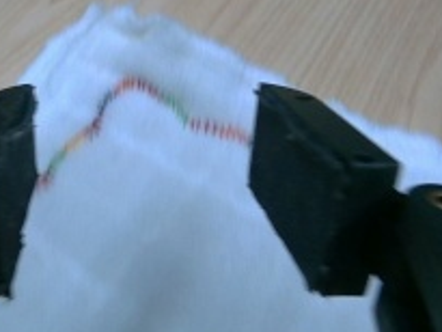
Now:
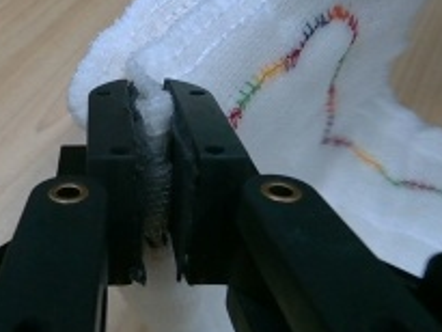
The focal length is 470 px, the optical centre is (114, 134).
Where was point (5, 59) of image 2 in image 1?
out of view
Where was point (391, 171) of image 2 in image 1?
hidden
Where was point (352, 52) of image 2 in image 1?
moved
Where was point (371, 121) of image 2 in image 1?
hidden
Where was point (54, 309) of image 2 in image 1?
on the gripper
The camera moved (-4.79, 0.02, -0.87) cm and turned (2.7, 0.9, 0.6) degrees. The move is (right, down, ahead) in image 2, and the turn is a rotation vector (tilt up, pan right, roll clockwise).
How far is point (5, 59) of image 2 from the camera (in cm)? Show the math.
Match in image 1: out of view, so can't triangulate
Depth by eye ≈ 23.5 cm
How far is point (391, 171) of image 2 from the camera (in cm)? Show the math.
Match in image 1: hidden, so can't triangulate
Depth by eye ≈ 17.3 cm
